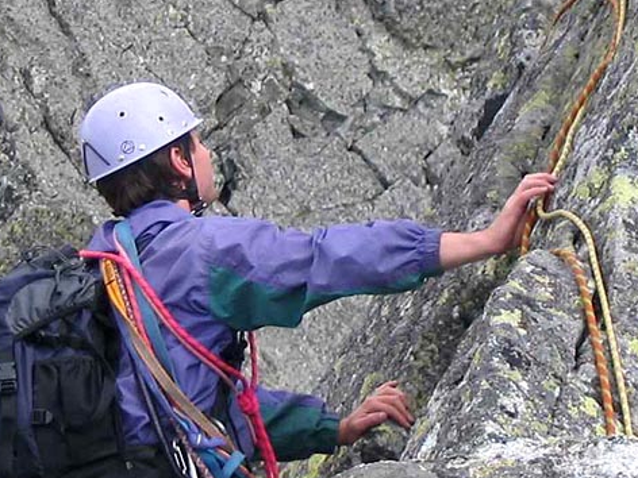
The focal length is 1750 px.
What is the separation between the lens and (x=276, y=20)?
18060 millimetres

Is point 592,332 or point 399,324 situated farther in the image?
point 399,324

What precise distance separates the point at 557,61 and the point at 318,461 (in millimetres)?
2015

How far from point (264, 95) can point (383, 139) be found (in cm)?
129

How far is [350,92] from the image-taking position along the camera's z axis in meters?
17.9

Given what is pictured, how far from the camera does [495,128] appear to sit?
7.62 meters

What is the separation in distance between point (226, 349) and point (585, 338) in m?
1.08

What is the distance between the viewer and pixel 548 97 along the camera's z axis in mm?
7232

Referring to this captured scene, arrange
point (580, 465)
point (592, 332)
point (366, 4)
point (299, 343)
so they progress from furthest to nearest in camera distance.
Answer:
point (366, 4) > point (299, 343) > point (592, 332) > point (580, 465)

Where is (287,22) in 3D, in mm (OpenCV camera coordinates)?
(-329, -2248, 18079)

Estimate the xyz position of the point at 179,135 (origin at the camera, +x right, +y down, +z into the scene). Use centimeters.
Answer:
(-46, -34, 570)

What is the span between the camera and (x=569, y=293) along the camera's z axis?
5294 mm

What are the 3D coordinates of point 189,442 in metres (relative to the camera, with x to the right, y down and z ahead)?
(-0.39, 0.61, 5.30)

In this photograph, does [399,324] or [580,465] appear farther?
[399,324]

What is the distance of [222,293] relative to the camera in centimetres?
511

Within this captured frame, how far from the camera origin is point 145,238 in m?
5.36

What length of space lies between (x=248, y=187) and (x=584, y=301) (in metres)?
12.1

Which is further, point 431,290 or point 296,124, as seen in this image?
point 296,124

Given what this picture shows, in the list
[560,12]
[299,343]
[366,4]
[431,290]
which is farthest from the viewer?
[366,4]

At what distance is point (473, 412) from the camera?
4887 millimetres

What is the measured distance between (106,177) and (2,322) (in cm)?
68

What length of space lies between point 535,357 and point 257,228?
0.88 metres

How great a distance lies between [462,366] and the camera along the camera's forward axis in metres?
5.27
